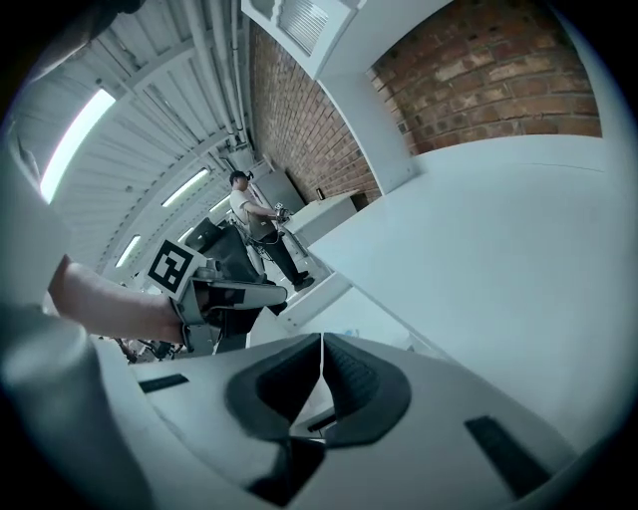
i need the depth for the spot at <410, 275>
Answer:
187 millimetres.
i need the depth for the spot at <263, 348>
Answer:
75 millimetres.
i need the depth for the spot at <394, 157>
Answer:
509 millimetres.
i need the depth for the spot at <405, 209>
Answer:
349 millimetres.
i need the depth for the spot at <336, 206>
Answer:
1105 millimetres.
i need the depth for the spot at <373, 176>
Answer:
921 millimetres.
